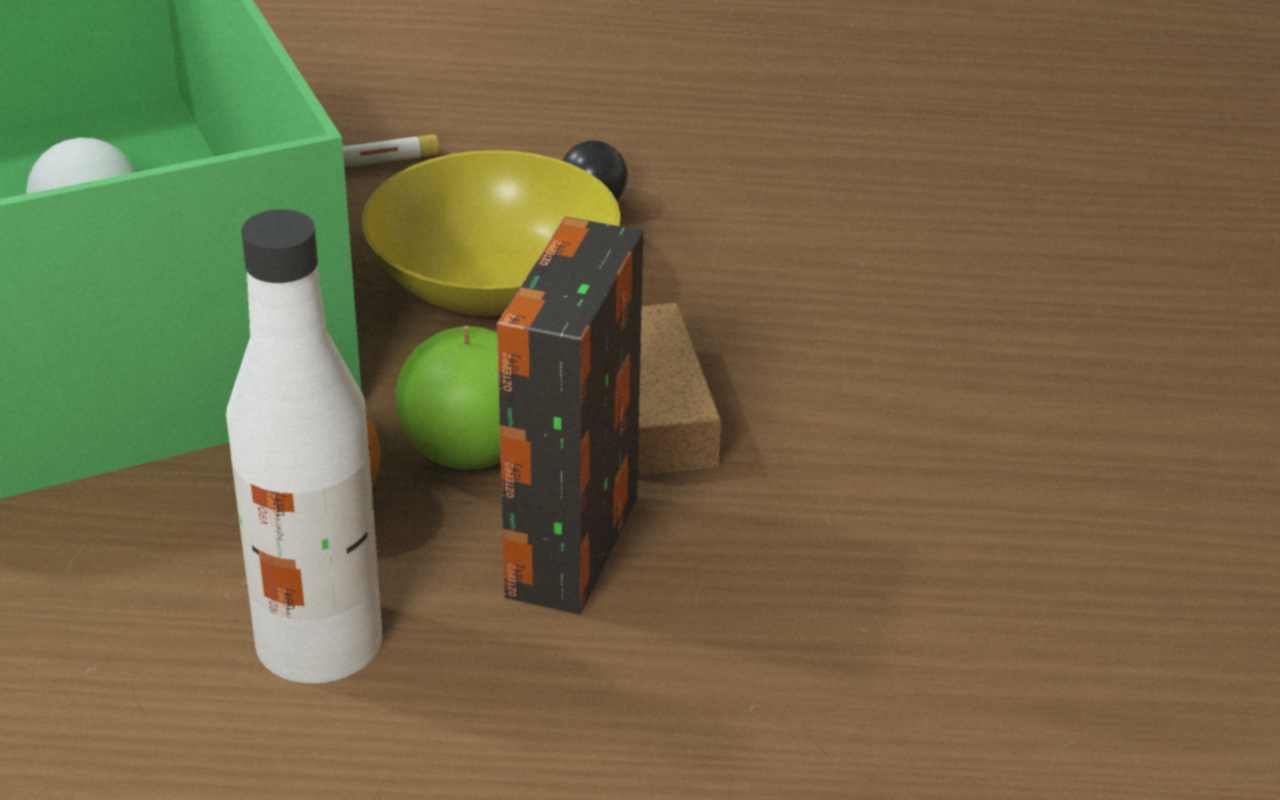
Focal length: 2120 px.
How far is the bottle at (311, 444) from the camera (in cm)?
90.4
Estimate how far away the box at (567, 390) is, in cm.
102.0
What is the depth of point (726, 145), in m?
1.385
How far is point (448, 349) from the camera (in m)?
1.081
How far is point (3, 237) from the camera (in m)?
1.005
